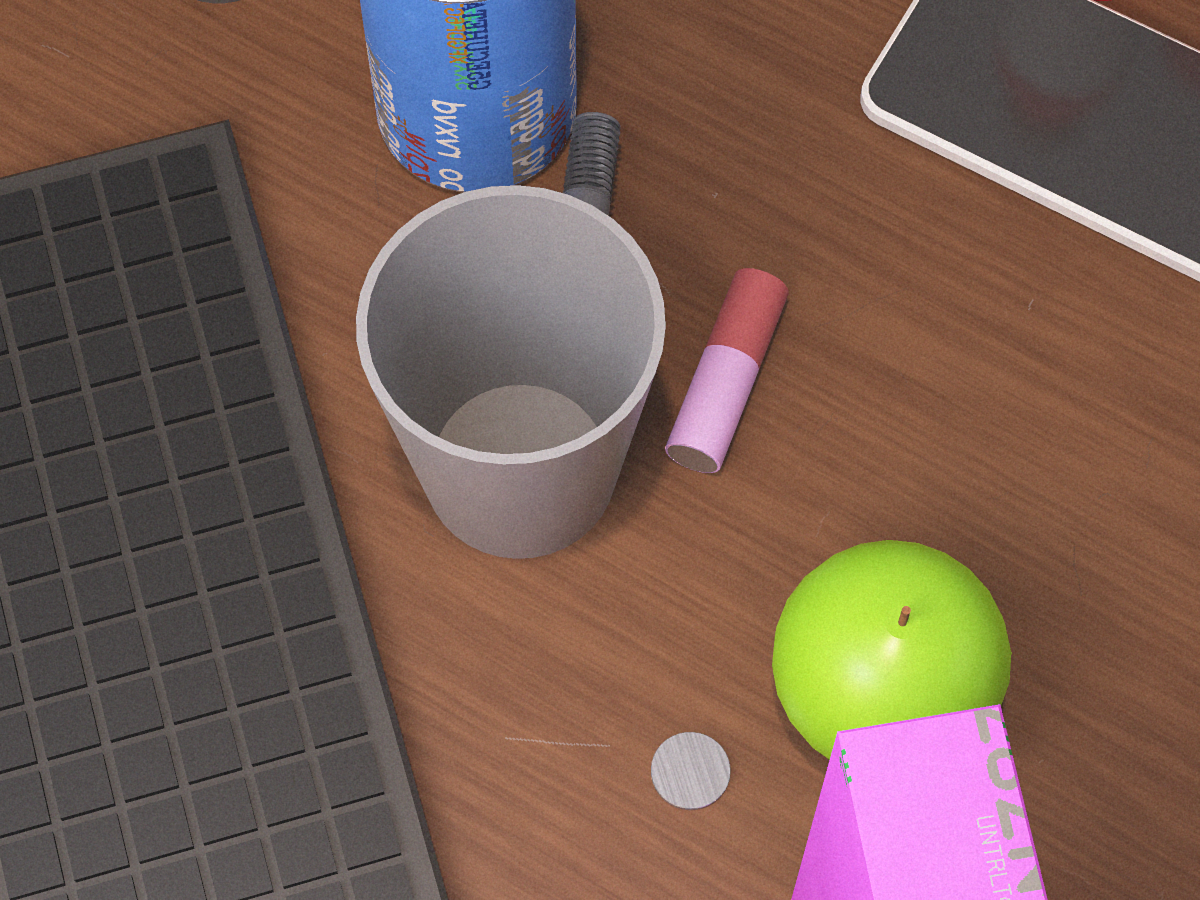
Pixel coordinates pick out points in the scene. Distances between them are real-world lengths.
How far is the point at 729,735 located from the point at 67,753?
196 mm

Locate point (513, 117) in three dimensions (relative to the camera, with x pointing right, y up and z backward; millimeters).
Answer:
(-27, 103, -845)

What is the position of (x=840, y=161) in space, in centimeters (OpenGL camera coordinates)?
(7.9, 9.5, -89.3)

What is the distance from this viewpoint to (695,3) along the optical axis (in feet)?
3.009

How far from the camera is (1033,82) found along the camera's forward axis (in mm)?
896

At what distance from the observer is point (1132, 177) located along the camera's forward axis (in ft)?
2.893

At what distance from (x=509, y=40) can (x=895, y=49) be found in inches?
6.23

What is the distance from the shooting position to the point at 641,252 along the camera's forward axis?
76.2cm

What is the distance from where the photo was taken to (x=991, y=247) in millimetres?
881

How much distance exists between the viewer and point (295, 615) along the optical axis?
81.3cm

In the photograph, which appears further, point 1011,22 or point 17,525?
point 1011,22

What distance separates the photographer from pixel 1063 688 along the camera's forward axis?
822mm

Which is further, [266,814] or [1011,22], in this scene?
[1011,22]

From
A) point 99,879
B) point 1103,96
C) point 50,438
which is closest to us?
point 99,879

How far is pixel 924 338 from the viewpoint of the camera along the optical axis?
2.848ft

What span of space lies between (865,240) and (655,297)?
0.146m

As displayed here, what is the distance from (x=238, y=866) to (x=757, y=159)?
288mm
